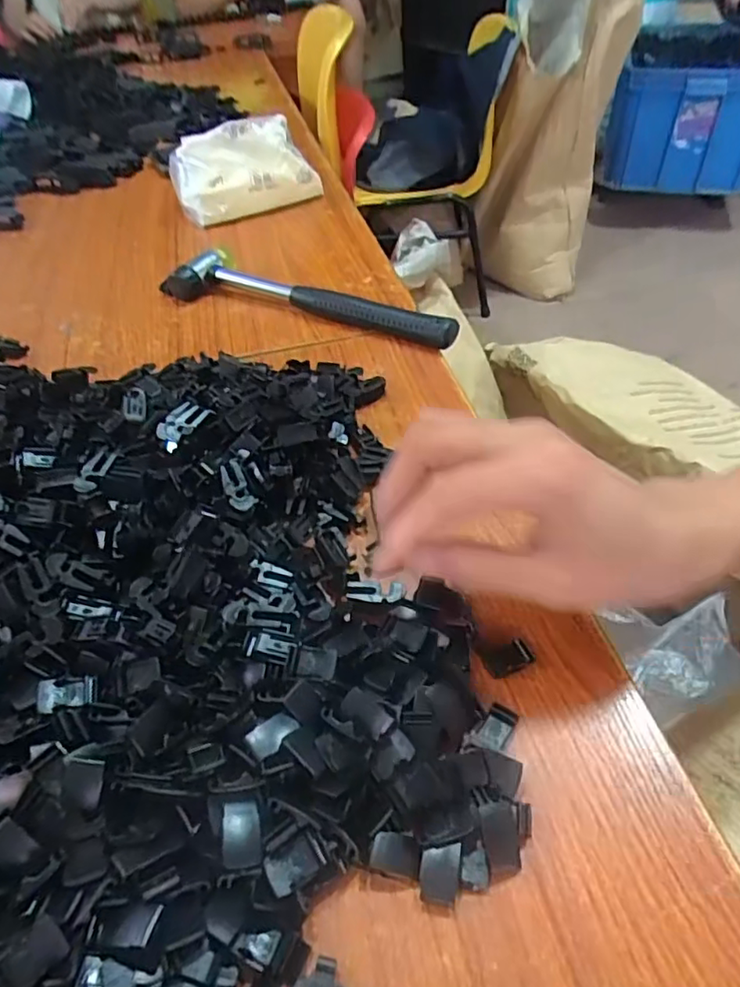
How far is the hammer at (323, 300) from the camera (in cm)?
47.2
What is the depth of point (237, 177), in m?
0.580
